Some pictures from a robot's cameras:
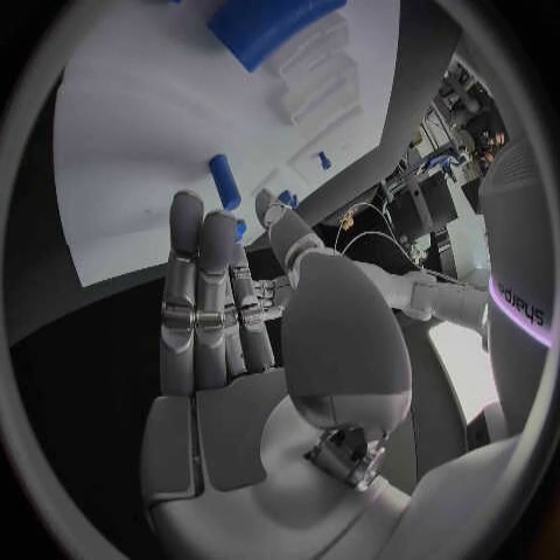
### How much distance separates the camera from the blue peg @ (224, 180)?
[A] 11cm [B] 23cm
[A]

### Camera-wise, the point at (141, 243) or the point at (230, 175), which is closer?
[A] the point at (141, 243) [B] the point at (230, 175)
[B]

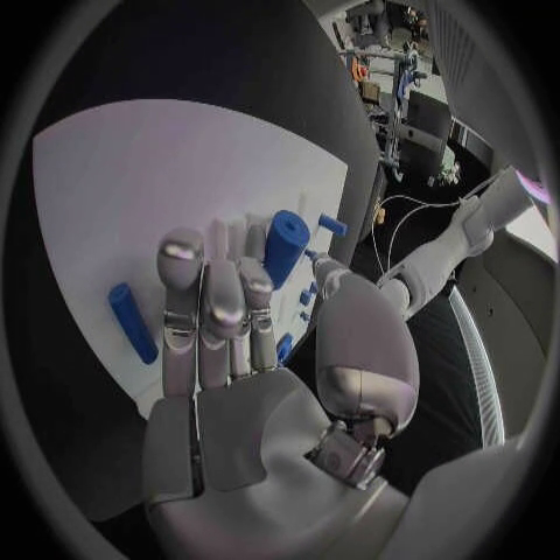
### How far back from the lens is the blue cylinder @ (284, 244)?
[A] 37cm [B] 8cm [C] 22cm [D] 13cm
[D]

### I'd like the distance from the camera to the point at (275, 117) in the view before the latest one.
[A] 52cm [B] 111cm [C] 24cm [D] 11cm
[D]

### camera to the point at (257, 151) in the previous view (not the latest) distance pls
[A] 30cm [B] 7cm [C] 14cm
[C]

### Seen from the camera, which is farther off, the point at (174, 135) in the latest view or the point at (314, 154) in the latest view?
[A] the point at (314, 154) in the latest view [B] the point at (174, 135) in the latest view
[A]

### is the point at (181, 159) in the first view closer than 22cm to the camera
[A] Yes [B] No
[A]

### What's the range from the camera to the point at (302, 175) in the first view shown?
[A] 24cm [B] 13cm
[A]

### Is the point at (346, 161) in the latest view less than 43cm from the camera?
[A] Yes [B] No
[A]

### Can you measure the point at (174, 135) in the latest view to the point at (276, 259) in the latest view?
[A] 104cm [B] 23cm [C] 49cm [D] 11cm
[D]

